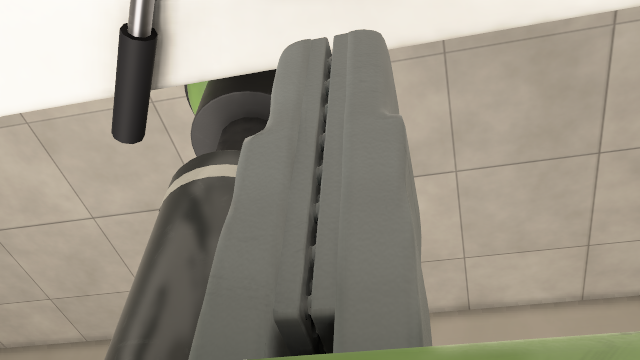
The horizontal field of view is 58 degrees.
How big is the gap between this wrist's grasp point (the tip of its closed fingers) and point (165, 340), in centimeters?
20.9

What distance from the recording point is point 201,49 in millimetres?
364

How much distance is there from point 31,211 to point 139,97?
4.456 feet

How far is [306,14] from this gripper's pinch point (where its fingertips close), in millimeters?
213

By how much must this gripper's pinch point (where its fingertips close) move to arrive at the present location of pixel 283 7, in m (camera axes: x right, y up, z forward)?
(-0.027, 0.067, 0.200)

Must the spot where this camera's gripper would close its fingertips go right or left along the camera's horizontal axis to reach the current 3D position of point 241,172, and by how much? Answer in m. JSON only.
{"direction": "left", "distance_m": 0.018}

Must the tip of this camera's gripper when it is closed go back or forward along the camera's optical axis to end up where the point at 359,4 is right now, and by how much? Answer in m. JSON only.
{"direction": "forward", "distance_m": 0.196}

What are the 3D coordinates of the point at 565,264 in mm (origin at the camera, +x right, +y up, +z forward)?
(667, -230, 1563)

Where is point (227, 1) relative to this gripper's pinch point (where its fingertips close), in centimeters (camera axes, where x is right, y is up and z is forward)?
(-6.1, 7.1, 20.0)

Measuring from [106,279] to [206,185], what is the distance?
1.494m

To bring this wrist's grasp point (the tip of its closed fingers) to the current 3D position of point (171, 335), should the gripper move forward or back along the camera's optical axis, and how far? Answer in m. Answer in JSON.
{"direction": "forward", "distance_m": 0.153}

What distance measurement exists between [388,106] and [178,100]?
4.021 feet

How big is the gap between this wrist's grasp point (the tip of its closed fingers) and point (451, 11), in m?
0.218

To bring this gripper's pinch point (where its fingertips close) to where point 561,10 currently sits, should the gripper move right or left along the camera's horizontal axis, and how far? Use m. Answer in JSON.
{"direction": "right", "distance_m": 0.135}

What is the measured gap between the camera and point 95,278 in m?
1.729

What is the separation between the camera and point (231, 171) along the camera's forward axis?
1.272ft

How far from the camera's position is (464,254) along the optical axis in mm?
1560

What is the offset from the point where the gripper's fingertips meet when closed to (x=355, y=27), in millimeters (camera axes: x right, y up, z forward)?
(16, 57, 206)

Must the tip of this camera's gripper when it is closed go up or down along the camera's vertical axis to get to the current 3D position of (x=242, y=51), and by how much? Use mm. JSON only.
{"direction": "up", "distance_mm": 46}

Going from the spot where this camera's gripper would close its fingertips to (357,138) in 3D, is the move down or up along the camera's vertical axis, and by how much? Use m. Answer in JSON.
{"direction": "down", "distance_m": 0.029}
